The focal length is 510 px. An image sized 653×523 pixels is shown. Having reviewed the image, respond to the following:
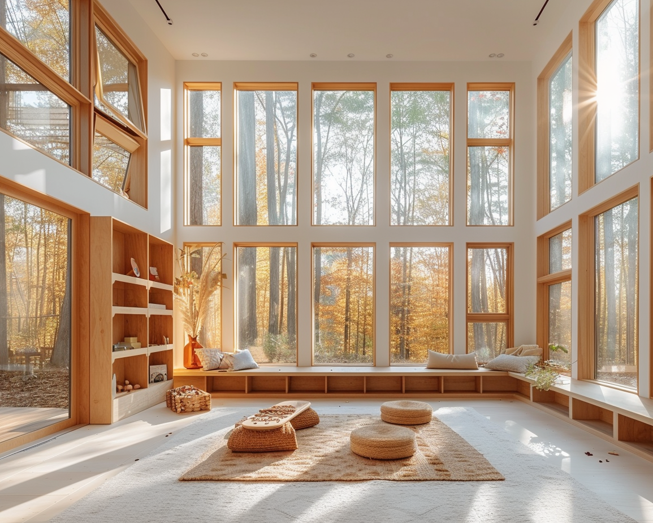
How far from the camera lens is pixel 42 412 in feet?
15.3

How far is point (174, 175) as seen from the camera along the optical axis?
7.82m

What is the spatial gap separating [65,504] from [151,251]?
4.37 m

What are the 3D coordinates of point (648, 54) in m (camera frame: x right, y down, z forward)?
(3.00, -1.93, 4.74)

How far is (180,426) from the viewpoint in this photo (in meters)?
5.26

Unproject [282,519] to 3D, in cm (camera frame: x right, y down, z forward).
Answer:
(-25, 145, 289)

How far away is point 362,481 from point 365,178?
17.4ft

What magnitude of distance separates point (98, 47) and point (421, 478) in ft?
18.2

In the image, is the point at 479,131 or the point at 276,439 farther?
the point at 479,131

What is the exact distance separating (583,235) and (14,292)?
5.94 metres

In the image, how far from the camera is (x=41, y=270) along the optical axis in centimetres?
470

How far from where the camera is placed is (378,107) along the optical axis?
7848mm

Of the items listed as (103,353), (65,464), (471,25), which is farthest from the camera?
(471,25)

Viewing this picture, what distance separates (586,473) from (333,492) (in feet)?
6.24

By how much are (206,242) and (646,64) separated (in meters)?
5.95

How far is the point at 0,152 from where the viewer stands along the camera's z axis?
3977mm

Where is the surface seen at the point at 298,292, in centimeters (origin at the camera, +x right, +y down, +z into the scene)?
(-42, 47, 773)

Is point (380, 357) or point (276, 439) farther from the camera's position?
point (380, 357)

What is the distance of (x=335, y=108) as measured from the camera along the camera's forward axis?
802 cm

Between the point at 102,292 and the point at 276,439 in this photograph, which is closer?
the point at 276,439

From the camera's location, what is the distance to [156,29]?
703 cm

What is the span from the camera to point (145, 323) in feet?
20.3

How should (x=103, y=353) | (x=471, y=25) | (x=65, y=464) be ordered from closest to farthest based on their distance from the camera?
(x=65, y=464)
(x=103, y=353)
(x=471, y=25)
